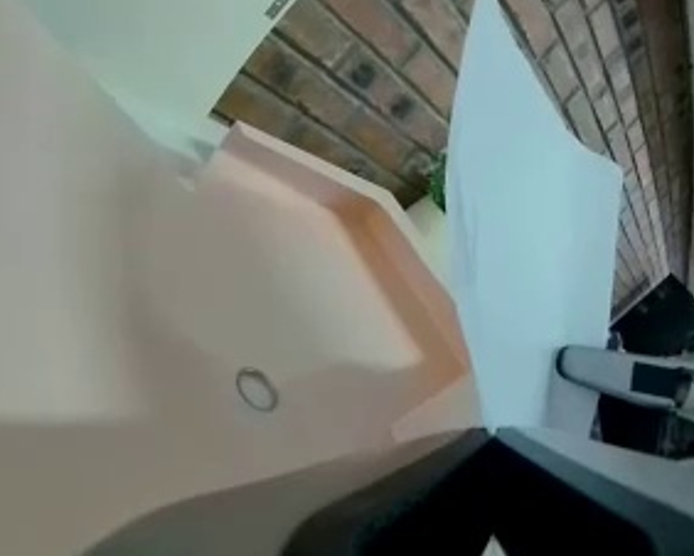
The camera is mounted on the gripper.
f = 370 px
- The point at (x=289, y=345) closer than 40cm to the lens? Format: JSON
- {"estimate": true}
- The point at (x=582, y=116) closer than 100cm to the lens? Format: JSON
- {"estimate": true}
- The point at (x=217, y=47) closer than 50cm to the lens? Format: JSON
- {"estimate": true}
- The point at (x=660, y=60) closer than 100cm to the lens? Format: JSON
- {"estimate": true}
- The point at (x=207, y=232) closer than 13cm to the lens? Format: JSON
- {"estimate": false}
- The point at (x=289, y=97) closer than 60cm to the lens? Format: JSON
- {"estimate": true}
